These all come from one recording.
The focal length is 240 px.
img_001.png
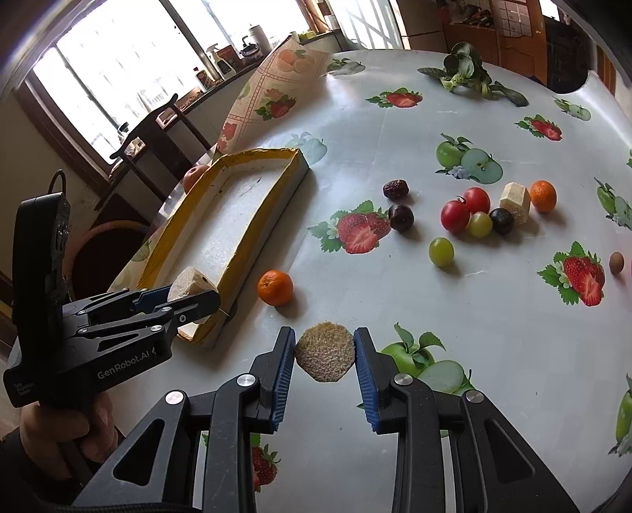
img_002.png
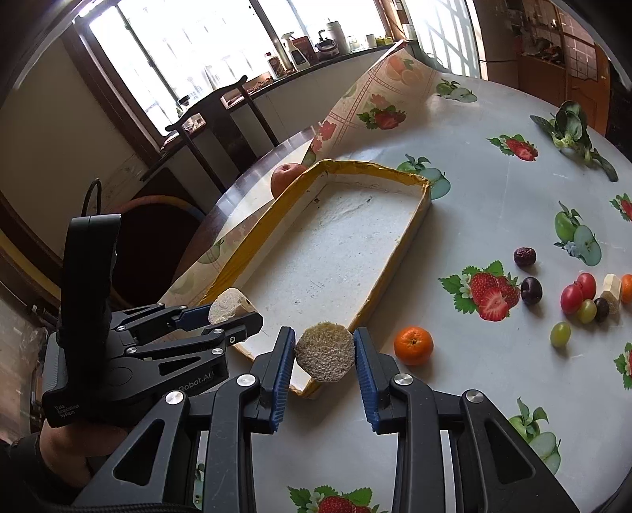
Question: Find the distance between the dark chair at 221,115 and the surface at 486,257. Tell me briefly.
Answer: ~47.4 inches

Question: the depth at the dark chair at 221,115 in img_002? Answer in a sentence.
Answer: The depth is 36.0 inches.

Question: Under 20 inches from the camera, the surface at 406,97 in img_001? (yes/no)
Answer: yes

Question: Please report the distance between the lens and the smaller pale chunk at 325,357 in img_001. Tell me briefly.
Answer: Around 4.1 inches.

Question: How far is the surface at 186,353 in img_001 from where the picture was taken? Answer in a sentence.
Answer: That's 10.0 inches.

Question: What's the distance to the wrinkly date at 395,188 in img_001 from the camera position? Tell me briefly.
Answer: About 9.9 inches.

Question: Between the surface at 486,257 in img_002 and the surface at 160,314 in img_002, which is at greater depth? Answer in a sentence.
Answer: The more distant is the surface at 486,257 in img_002.

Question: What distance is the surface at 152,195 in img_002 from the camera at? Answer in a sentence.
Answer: The depth is 39.3 inches.

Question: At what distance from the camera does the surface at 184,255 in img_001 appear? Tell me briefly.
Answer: 14.0 inches, roughly.

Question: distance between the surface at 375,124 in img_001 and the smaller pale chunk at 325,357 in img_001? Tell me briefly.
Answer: About 13.7 inches apart.

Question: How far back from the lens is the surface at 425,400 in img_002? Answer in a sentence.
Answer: The camera is 2.6 inches from the surface at 425,400 in img_002.

